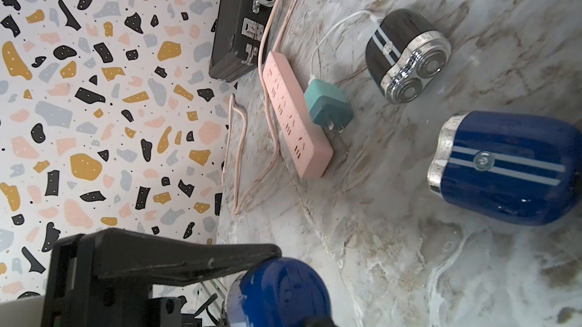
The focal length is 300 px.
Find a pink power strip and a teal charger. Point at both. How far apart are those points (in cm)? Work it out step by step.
Pink power strip: pixel (306, 140), depth ≈ 34.1 cm
Teal charger: pixel (330, 110), depth ≈ 30.8 cm
Offset in the image plane ≈ 3.1 cm
Depth offset = 34.1 - 30.8 = 3.3 cm
Straight-line distance = √(offset in the image plane² + depth offset²) = √(3.1² + 3.3²) = 4.5 cm
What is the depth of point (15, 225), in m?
0.631
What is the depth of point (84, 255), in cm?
13.2
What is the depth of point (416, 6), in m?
0.265
